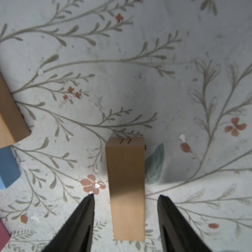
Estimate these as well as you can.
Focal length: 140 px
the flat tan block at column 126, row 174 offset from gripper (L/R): left 0.2 cm
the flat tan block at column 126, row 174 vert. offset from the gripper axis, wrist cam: up 1.9 cm
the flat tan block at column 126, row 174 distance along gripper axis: 0.6 cm
